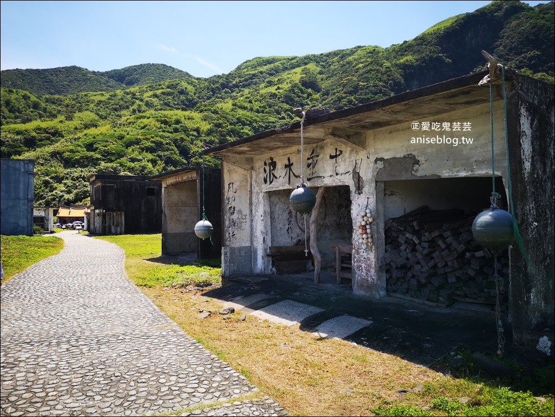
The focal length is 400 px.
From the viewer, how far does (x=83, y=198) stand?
54.7m

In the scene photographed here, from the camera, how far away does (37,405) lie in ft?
12.4

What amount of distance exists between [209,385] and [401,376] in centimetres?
234

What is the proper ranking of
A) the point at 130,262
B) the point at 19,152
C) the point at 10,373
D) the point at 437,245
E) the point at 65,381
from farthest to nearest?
the point at 19,152
the point at 130,262
the point at 437,245
the point at 65,381
the point at 10,373

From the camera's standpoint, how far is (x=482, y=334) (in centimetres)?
579

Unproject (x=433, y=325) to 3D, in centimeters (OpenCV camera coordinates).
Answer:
(254, 190, 646)

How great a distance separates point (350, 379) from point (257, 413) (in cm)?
141

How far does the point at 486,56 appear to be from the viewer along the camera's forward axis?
4.78 metres

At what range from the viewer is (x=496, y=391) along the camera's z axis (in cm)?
428

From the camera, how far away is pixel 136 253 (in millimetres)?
20234

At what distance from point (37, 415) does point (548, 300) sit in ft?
20.5

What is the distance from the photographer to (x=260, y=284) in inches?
416

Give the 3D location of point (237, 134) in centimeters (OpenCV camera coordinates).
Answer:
(-627, -1171, 6269)

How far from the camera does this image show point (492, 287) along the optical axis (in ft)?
22.4

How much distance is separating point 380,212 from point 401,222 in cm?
52

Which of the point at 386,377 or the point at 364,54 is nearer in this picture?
the point at 386,377

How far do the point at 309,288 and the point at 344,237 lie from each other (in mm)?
3369

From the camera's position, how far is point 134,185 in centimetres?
3747

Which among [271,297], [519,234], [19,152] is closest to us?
[519,234]

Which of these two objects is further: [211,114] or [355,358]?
[211,114]

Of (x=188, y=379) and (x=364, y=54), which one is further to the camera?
(x=364, y=54)

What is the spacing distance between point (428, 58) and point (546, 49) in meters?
14.7

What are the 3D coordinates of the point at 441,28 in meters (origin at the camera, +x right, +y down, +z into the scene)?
(25.19, -27.67, 60.94)
